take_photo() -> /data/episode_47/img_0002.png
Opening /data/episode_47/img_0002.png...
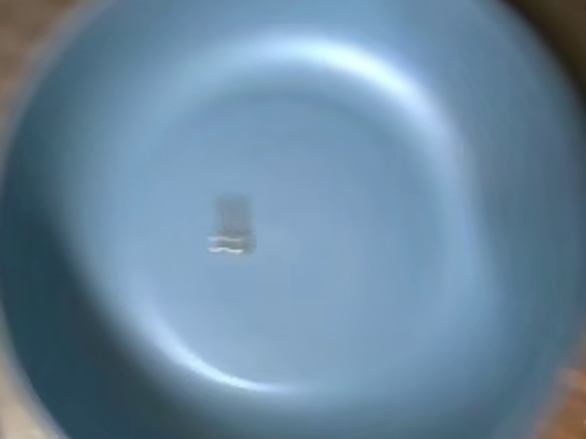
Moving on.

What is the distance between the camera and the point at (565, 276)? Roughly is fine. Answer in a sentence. The point at (565, 276) appears at a camera distance of 228 millimetres.
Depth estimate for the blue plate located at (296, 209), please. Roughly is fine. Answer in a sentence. Relative to the camera, the blue plate located at (296, 209) sits at a depth of 276 millimetres.
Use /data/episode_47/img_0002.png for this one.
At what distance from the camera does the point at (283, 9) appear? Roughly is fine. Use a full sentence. The distance between the camera and the point at (283, 9) comes out to 263 millimetres.
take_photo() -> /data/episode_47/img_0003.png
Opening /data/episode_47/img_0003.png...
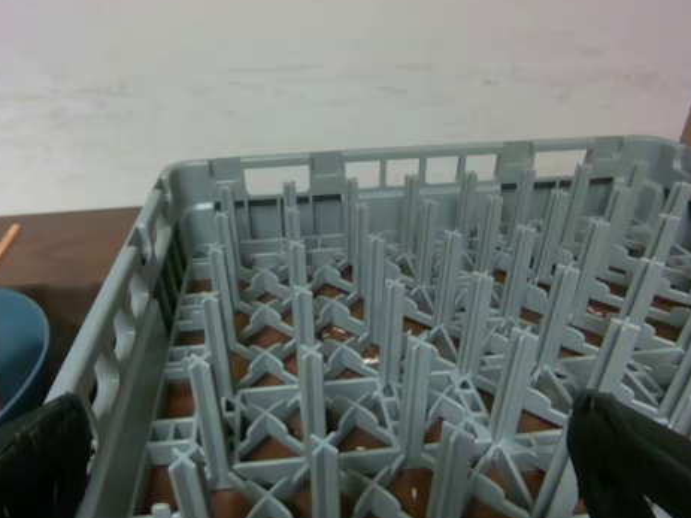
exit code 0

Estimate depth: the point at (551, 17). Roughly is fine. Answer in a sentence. Seen from the camera, the point at (551, 17) lies at a depth of 559 millimetres.
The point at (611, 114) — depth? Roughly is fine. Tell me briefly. The depth of the point at (611, 114) is 625 millimetres.
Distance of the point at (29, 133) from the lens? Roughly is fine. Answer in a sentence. The estimated depth of the point at (29, 133) from the camera is 530 millimetres.
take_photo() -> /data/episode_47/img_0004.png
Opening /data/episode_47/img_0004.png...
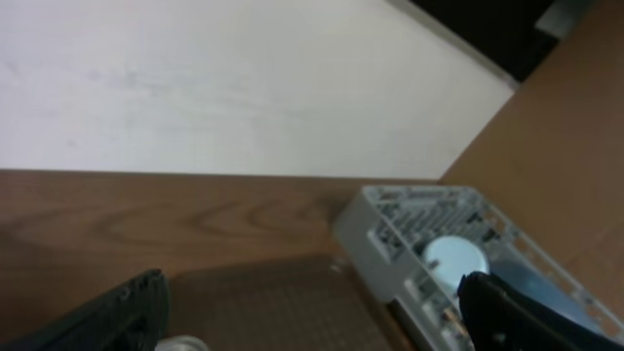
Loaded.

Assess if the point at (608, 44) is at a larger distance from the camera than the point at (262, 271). yes
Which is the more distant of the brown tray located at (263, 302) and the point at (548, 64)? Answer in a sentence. Of the pair the brown tray located at (263, 302) and the point at (548, 64), the one farther out is the point at (548, 64).
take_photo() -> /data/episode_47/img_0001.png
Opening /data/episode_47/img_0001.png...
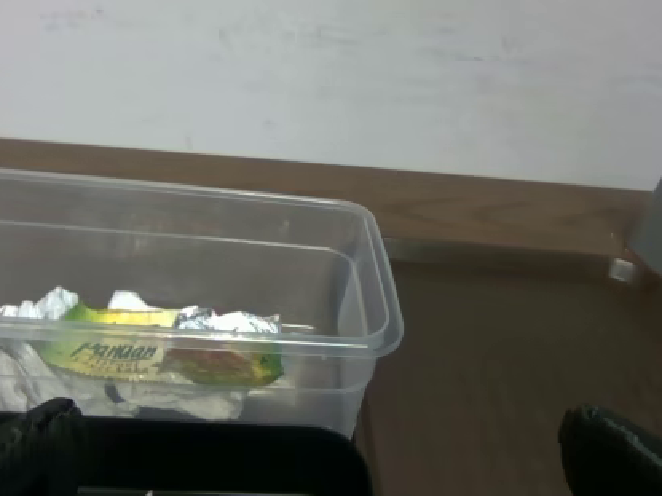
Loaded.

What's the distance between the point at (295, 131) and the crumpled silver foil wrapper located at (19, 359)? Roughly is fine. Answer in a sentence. The direct distance between the point at (295, 131) and the crumpled silver foil wrapper located at (19, 359) works out to 451 millimetres.
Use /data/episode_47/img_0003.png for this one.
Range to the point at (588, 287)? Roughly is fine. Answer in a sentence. The camera sees the point at (588, 287) at a depth of 377 millimetres.
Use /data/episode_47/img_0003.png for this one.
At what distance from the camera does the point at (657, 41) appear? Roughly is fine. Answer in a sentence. Looking through the camera, the point at (657, 41) is about 591 millimetres away.
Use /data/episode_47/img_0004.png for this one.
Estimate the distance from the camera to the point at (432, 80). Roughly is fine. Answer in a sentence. The image puts the point at (432, 80) at a depth of 709 millimetres.
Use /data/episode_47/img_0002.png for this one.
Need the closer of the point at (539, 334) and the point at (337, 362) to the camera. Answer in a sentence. Comparing how far the point at (539, 334) and the point at (337, 362) are from the camera, the nearer is the point at (539, 334).
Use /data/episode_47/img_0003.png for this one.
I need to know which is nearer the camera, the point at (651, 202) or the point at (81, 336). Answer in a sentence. In the comparison between the point at (651, 202) and the point at (81, 336), the closer to the camera is the point at (81, 336).
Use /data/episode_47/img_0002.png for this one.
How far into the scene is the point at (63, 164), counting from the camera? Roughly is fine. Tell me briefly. The depth of the point at (63, 164) is 265 millimetres.
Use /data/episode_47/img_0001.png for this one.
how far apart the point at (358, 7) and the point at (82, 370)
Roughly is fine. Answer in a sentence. The point at (358, 7) and the point at (82, 370) are 477 millimetres apart.
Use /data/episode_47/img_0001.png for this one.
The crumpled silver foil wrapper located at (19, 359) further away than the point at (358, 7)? no
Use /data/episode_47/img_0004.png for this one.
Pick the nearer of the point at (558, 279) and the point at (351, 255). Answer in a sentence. Depth-wise, of the point at (558, 279) and the point at (351, 255), the nearer is the point at (351, 255).
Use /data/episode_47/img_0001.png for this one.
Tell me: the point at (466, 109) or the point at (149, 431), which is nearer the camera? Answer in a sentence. For the point at (466, 109) versus the point at (149, 431), closer to the camera is the point at (149, 431).
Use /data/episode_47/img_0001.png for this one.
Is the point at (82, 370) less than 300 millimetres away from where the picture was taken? yes
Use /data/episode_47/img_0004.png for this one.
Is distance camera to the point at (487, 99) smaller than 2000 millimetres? yes
